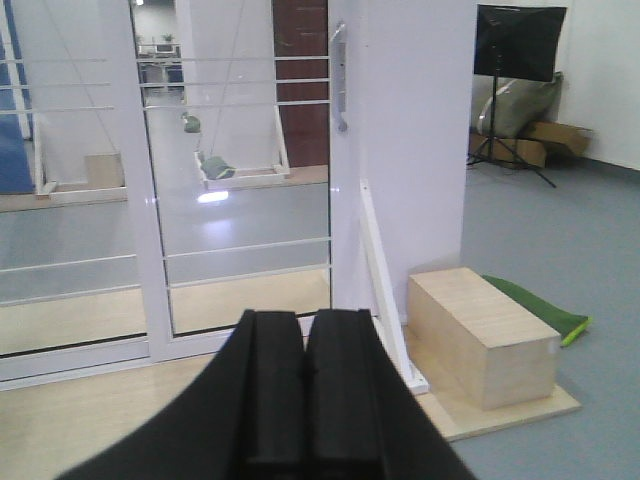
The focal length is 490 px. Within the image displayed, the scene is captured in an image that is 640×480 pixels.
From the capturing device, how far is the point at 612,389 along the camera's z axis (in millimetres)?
1504

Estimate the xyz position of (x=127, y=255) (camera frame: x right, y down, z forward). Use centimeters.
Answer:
(-56.2, 11.2, 152.5)

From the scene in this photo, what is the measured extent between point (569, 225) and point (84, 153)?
2.58m

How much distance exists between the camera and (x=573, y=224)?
2.87 m

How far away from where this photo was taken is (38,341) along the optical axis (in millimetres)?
1543

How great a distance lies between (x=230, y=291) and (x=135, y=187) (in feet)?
1.50

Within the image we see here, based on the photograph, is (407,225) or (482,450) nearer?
(482,450)

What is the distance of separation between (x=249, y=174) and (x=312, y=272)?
1.361 ft

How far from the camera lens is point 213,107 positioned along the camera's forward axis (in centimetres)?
145.0

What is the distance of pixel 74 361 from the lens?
156.5cm

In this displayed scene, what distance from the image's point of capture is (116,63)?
1358 millimetres

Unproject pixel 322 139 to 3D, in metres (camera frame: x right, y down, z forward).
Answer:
(0.038, -0.254, 1.581)

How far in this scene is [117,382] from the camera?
152.3 cm

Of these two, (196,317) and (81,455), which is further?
(196,317)

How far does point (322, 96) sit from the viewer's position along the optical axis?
5.009 feet

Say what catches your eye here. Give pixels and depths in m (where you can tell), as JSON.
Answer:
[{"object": "curved grey handle", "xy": [341, 80], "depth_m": 1.511}, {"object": "transparent door", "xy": [339, 220]}]

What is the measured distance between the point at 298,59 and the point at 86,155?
0.67 meters

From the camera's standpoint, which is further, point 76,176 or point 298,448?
point 76,176
